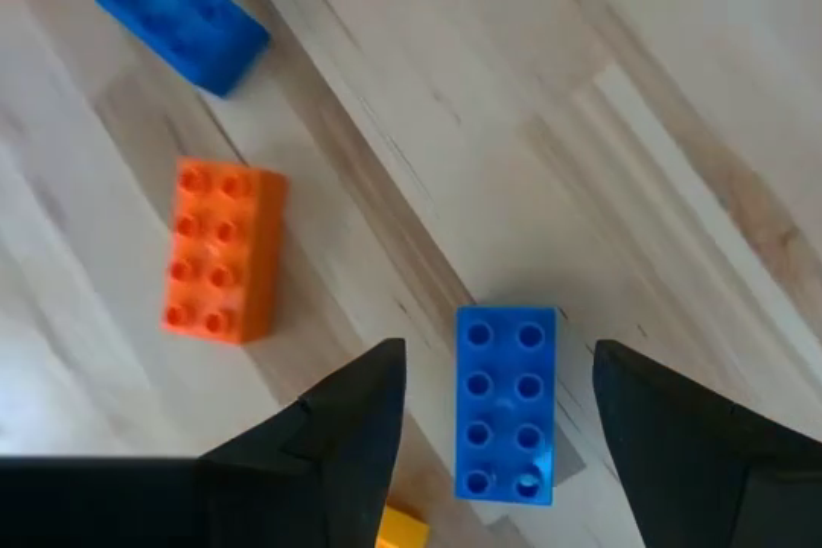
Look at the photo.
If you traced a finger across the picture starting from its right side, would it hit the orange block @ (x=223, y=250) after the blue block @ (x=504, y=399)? yes
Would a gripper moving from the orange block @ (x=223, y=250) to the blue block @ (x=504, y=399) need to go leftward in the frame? no
